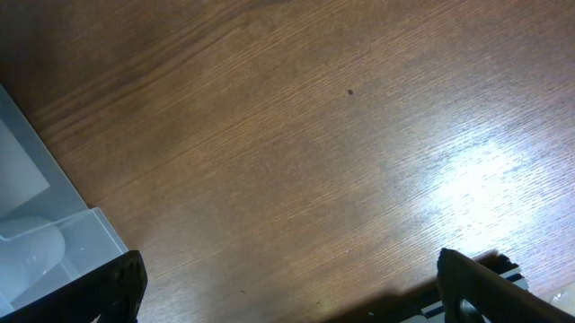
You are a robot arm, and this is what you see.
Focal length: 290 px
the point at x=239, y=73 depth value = 10.6 in
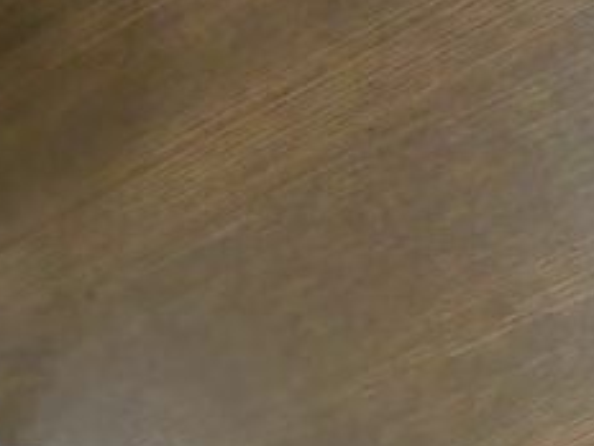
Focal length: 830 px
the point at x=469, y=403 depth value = 11.6 in
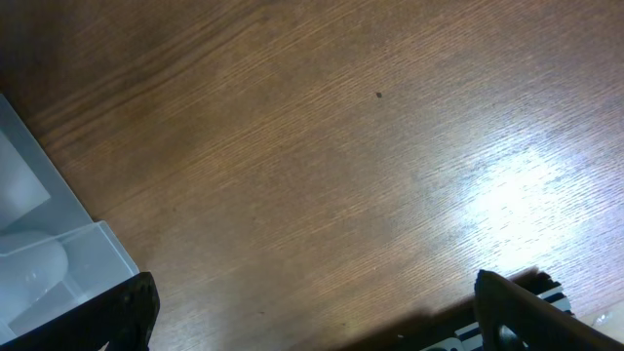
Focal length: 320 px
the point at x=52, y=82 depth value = 10.8 in
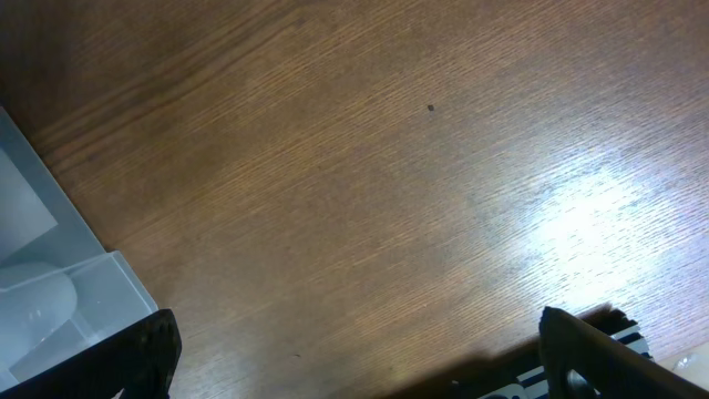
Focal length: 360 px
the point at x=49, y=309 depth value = 11.2 in
